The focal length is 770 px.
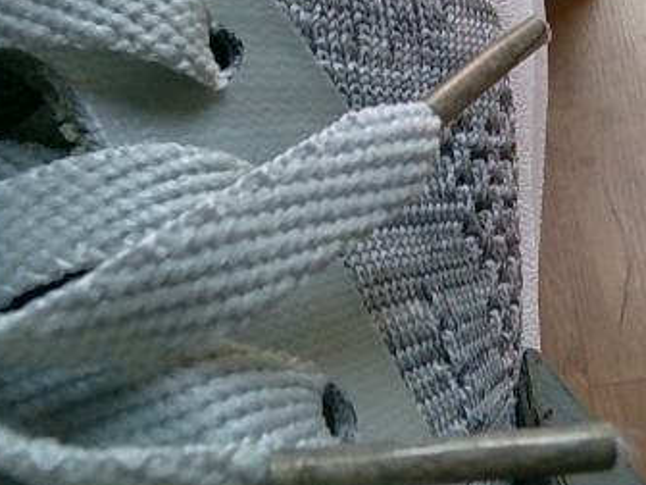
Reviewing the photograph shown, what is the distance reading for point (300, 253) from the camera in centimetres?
6.4

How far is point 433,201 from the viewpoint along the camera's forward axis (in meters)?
0.08

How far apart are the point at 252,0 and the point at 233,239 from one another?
0.03 meters

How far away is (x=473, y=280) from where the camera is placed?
0.284 ft

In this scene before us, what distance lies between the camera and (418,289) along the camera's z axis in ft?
0.27

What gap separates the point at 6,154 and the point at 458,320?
4.7 cm

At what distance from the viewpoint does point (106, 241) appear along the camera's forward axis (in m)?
0.06

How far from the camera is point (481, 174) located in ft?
0.29

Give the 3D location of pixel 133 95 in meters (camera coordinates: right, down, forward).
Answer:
(-0.017, -0.013, 0.070)

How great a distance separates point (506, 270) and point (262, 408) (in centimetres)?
3.9

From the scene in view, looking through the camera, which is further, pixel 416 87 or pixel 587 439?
pixel 416 87

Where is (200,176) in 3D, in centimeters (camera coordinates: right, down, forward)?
(-1.0, -0.6, 6.6)

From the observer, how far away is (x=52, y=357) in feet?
0.20

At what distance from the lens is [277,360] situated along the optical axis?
0.220ft

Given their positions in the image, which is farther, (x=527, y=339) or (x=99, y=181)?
(x=527, y=339)

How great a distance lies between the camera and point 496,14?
0.10 m

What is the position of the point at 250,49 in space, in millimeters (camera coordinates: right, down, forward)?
(-7, -19, 76)

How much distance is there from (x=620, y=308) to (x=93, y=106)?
590mm

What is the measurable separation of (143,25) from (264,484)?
0.04 metres
